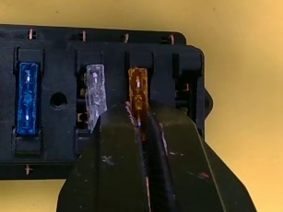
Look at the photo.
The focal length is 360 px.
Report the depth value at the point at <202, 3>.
140 mm
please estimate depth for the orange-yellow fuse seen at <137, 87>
103 mm
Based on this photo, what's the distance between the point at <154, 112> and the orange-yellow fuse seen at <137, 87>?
11 mm
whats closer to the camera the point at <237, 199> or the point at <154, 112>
the point at <237, 199>
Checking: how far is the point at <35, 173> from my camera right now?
113 mm
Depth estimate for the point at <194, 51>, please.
112 mm
